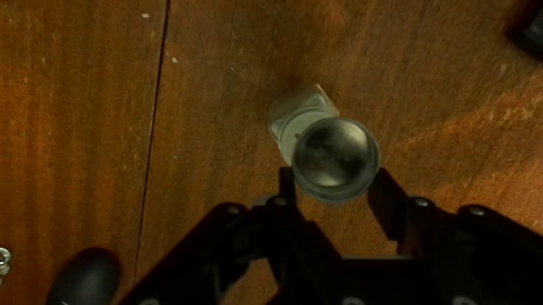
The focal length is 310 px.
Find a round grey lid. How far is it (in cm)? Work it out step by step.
Location: (336, 149)
Edge pixels: (316, 198), (355, 121)
Size in pixels = sqrt((355 - 316)**2 + (198 - 121)**2) = 86 px
Actual size ~ 4.3 cm
Distance from the camera = focal length * actual size / size in pixels = 310 * 4.3 / 86 = 15.5 cm
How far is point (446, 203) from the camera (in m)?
0.310
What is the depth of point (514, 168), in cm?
29.7
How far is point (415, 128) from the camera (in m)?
0.284
